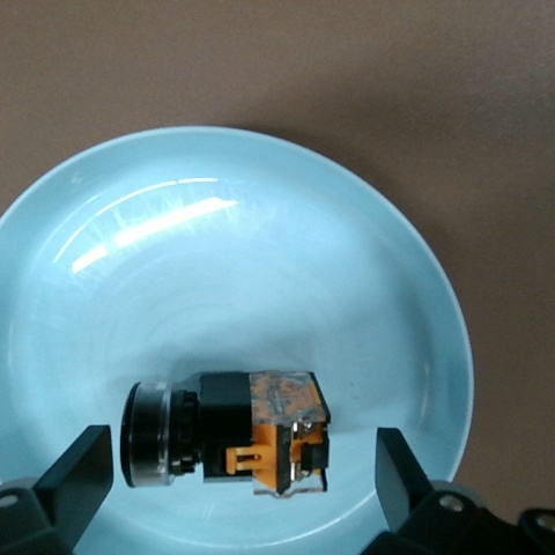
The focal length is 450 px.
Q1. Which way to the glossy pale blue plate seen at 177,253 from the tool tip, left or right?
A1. left

